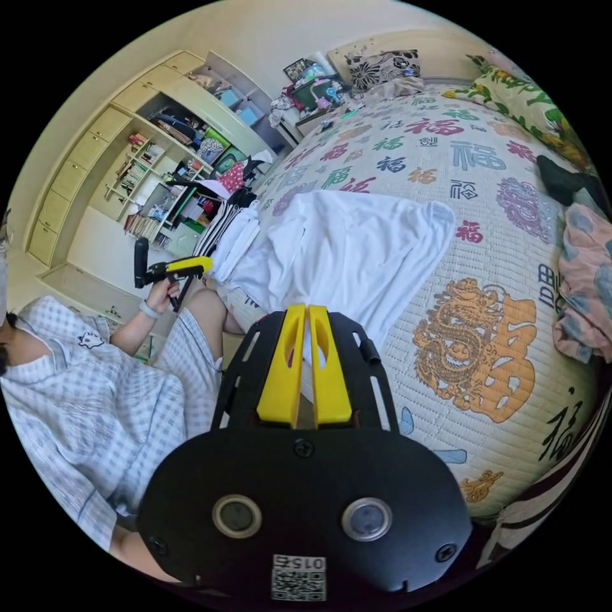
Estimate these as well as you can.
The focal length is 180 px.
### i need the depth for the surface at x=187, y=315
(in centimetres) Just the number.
52.2

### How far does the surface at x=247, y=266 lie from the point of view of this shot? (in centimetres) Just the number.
51.7

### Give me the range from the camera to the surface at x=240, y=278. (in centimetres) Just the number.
51.9

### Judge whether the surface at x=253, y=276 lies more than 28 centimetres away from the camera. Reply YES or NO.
YES.

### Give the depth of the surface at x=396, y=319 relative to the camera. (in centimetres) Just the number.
22.9

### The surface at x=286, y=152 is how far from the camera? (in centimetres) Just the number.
203.2

